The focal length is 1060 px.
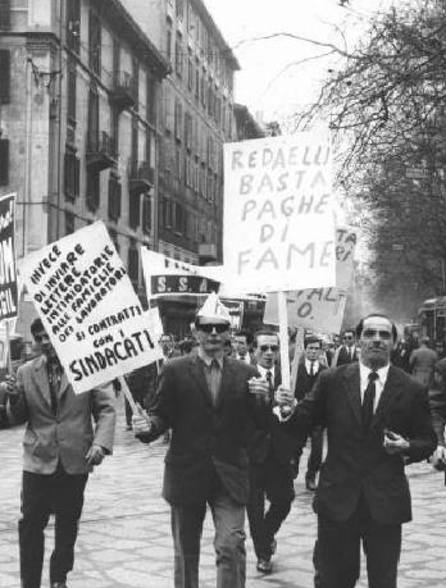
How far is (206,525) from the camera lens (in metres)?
9.26

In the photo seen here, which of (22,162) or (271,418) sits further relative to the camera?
(22,162)

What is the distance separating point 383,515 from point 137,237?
135ft

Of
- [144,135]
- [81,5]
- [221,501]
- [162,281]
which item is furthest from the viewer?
[144,135]

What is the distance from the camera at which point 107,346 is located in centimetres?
642

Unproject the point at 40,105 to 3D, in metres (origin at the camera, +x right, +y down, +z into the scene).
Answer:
(-5.88, -6.07, 34.10)

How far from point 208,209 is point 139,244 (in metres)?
17.1

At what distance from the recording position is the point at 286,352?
222 inches

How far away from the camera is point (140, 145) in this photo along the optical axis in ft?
153

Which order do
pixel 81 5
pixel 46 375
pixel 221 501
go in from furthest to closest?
pixel 81 5, pixel 46 375, pixel 221 501

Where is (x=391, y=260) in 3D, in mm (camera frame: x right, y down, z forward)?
(8670, -1714, 54372)

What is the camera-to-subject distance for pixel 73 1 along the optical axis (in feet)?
118

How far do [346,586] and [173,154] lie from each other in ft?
159

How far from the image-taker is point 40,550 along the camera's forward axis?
21.0 ft

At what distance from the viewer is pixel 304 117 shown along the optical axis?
11859 millimetres

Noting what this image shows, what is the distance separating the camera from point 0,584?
6903mm

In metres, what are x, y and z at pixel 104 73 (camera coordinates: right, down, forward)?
(-4.57, -8.50, 40.80)

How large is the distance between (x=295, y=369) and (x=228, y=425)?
590mm

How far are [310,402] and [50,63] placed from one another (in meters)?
30.6

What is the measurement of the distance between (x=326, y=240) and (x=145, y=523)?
442 cm

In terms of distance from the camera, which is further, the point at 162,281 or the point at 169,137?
the point at 169,137

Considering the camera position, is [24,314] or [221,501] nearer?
[221,501]

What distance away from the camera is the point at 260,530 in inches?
294
